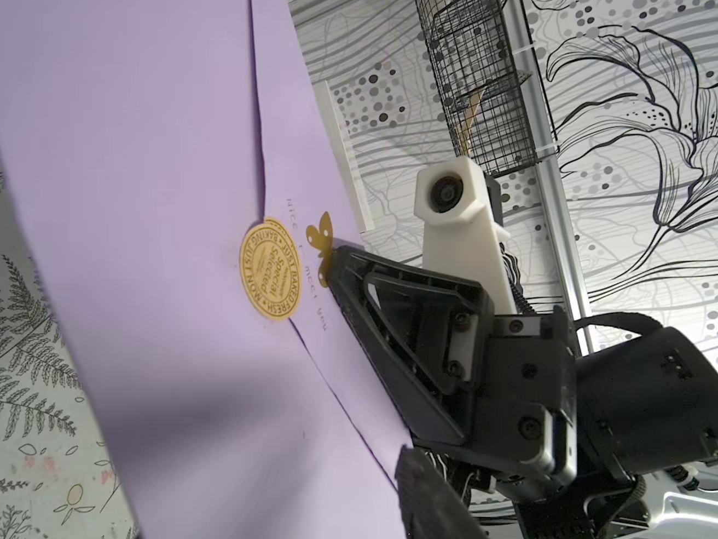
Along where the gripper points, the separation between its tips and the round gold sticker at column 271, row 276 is 1 inch.
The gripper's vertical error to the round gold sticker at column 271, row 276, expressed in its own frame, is 3.6 cm up.
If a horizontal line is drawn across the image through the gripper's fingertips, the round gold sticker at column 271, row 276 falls above it.
